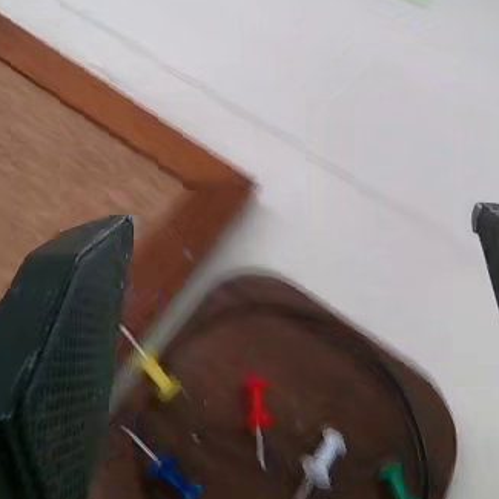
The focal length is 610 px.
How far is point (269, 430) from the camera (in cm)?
15.8
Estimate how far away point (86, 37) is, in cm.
24.7
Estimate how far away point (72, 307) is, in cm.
7.2
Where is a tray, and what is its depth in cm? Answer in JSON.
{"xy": [416, 389], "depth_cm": 17.5}
